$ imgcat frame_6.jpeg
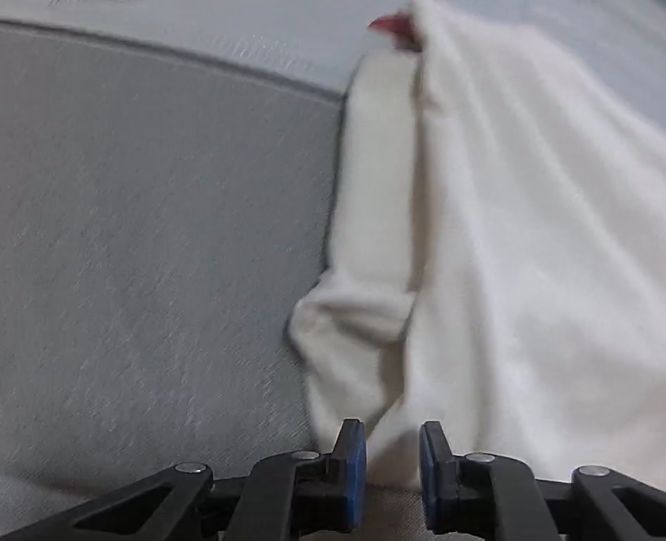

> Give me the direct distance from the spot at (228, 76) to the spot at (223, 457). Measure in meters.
0.162 metres
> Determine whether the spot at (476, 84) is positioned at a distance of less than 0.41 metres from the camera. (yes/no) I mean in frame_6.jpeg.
yes
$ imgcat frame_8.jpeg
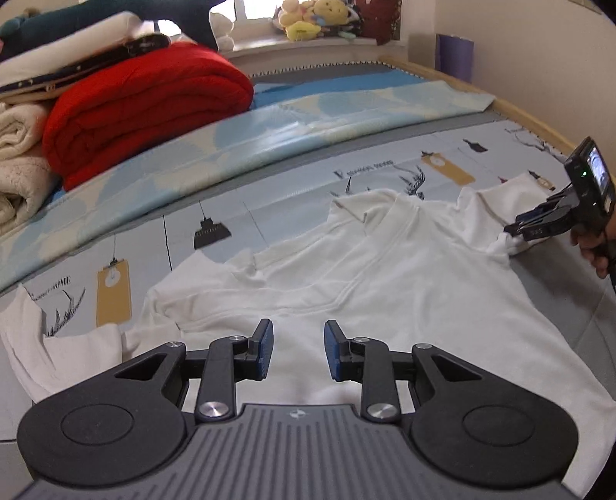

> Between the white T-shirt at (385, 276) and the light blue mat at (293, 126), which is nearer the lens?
the white T-shirt
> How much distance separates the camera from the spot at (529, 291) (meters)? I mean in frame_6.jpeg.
0.188 metres
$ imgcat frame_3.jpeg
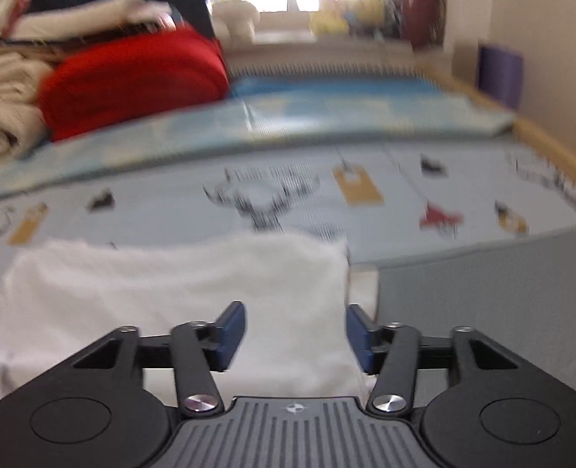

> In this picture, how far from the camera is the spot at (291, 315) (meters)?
0.293 metres
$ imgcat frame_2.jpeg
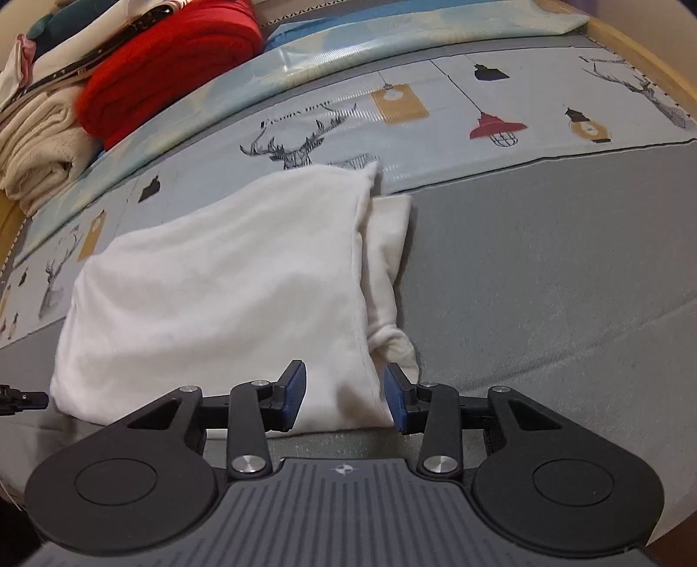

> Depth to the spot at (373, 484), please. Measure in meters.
0.053 metres
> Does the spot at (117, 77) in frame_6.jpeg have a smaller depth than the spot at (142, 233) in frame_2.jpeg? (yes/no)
yes
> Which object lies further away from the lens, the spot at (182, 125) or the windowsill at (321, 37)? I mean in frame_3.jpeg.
the windowsill at (321, 37)
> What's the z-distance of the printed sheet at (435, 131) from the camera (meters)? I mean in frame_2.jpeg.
0.342 metres
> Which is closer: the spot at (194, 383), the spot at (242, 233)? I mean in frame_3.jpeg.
the spot at (194, 383)
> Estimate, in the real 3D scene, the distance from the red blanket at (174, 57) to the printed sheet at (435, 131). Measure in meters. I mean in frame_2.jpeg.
0.687 metres
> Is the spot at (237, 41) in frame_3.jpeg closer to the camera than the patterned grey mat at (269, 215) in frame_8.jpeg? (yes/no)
no
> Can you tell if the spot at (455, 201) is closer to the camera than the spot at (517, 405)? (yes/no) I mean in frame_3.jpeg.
no
